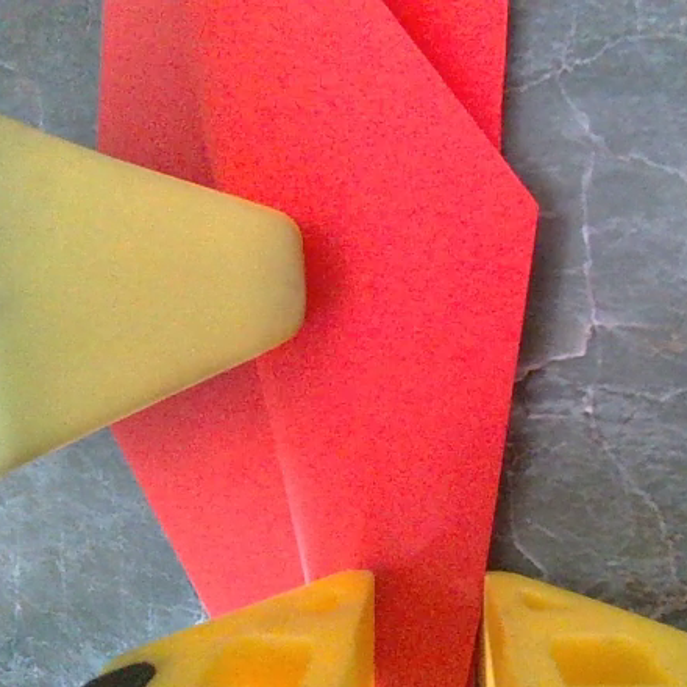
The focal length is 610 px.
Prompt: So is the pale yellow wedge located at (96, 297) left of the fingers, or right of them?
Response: left

